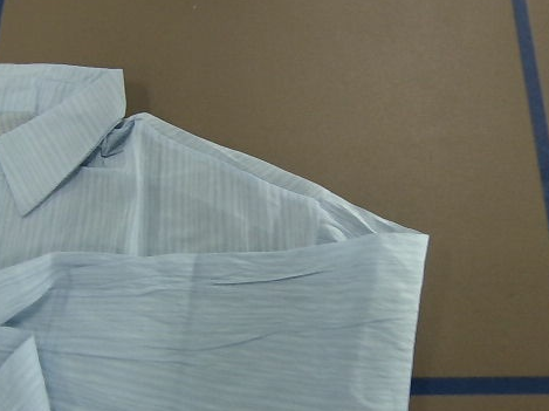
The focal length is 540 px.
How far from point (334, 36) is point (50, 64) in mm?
213

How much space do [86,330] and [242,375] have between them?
0.340 feet

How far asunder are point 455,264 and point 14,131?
1.044ft

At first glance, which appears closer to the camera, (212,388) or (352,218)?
(212,388)

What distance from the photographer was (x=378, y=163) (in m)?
0.363

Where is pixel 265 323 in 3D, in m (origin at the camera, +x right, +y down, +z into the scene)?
(-0.006, 0.073, 0.333)

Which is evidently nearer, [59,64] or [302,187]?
[302,187]

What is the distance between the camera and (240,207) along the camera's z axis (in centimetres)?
35.7

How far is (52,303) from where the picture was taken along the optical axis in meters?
0.350

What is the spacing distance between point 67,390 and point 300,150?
0.213m

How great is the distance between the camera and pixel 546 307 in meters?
0.326

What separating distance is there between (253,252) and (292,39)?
0.162m

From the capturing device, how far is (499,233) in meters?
0.342

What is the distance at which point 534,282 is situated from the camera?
1.086ft

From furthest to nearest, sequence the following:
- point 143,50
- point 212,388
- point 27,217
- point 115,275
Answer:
point 143,50, point 27,217, point 115,275, point 212,388

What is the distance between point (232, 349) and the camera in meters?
0.329

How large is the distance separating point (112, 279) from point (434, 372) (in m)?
0.206

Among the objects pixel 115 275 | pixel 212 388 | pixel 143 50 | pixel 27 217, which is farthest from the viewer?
pixel 143 50

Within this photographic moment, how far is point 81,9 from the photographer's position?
0.422 metres

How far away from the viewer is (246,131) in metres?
0.378

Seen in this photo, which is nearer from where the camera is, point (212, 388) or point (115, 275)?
point (212, 388)

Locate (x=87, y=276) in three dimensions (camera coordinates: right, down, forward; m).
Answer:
(-0.121, 0.046, 0.348)

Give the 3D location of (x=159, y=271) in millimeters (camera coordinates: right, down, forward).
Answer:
(-73, 42, 345)
